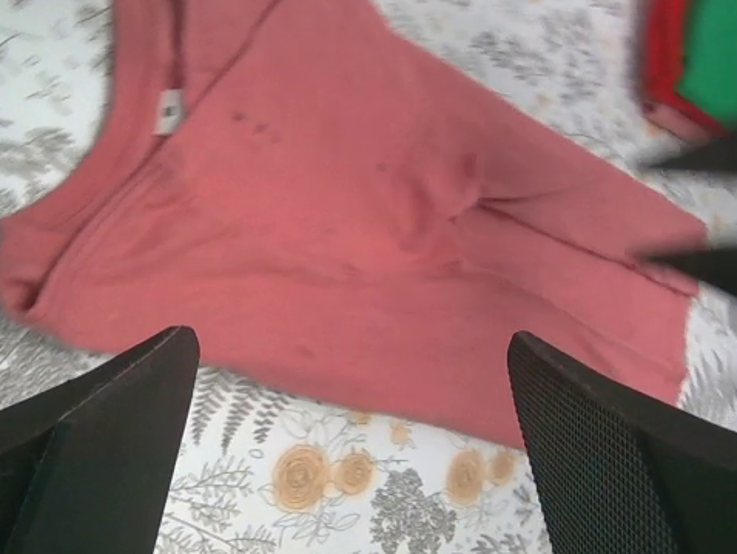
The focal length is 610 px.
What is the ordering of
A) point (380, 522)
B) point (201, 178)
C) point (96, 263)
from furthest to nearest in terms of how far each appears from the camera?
point (380, 522) → point (201, 178) → point (96, 263)

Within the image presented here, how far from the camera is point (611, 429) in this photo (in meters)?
0.09

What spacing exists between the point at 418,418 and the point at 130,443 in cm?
33.7

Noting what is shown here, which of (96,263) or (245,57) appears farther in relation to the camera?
(245,57)

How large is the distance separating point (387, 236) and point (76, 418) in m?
0.33

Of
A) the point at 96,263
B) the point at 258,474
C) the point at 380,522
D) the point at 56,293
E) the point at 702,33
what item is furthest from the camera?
the point at 702,33

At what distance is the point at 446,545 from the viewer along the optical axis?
0.44 metres

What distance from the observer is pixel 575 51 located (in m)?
0.56

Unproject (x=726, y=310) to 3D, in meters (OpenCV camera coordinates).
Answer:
(0.437, 0.041, 0.743)

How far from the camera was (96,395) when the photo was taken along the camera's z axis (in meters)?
0.10

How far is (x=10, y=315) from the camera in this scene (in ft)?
0.85

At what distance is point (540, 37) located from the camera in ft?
1.72

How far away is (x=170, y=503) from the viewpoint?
31.8 centimetres

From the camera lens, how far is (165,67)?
0.32 metres

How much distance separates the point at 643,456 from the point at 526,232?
432 millimetres

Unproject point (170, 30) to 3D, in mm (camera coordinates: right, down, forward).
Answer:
(-107, -133, 321)

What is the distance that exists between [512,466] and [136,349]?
16.69 inches

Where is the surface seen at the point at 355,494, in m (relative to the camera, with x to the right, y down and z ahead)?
(-0.009, 0.141, 0.393)

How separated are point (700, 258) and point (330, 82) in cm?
24.0

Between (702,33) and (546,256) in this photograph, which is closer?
(546,256)

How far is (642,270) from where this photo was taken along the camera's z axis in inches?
24.21

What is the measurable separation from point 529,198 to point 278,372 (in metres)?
0.26
